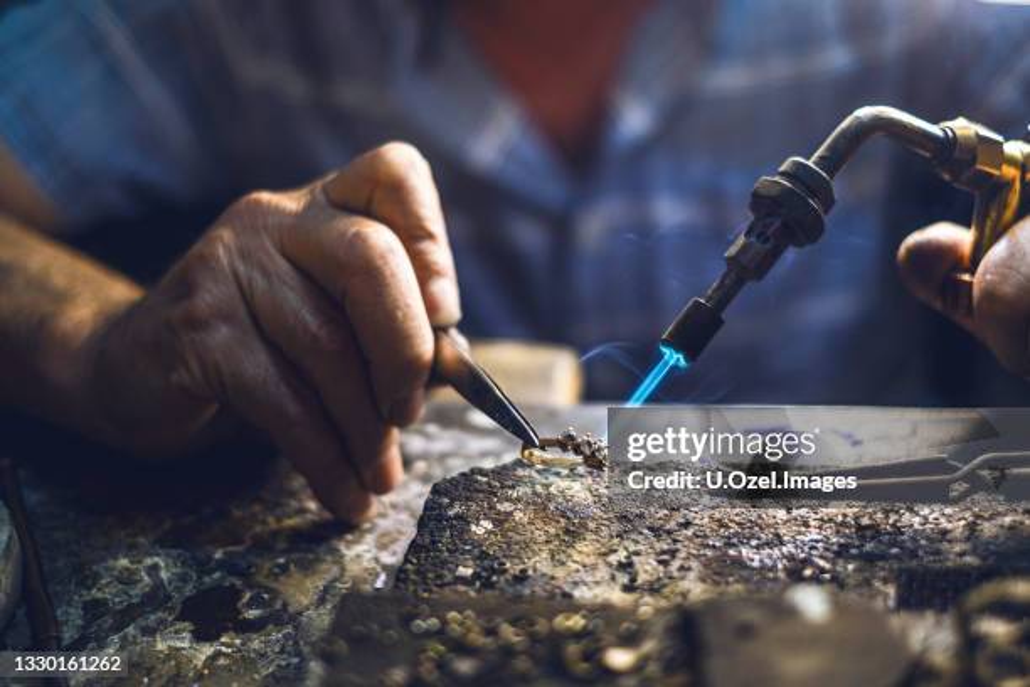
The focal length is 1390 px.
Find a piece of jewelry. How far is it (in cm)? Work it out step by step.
Position in the image: (568, 452)
Edge pixels: (519, 453), (606, 450)
Size in pixels = √((606 − 519)² + (453 − 450)²) = 87 px
Physical size ≈ 2.7 cm
Depth = focal length × physical size / size in pixels = 1390 × 2.7 / 87 = 43.1 cm
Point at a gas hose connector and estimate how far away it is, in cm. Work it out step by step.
Position in the image: (795, 199)
Edge pixels: (773, 175), (822, 234)
Size in pixels = √((822 − 773)² + (234 − 175)²) = 77 px
Physical size ≈ 2.0 cm
Depth = focal length × physical size / size in pixels = 1390 × 2.0 / 77 = 36.1 cm
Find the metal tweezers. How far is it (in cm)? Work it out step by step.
Position in the image: (478, 388)
Edge pixels: (436, 330), (537, 447)
Size in pixels = √((537 − 436)² + (447 − 330)²) = 155 px
Physical size ≈ 4.8 cm
Depth = focal length × physical size / size in pixels = 1390 × 4.8 / 155 = 43.0 cm
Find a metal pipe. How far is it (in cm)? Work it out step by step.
Position in the image: (877, 127)
Edge pixels: (815, 152), (950, 133)
Size in pixels = √((950 − 815)² + (152 − 133)²) = 136 px
Physical size ≈ 3.7 cm
Depth = focal length × physical size / size in pixels = 1390 × 3.7 / 136 = 37.8 cm
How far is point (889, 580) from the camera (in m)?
0.357
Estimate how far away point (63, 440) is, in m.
0.518
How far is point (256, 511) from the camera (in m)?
0.470
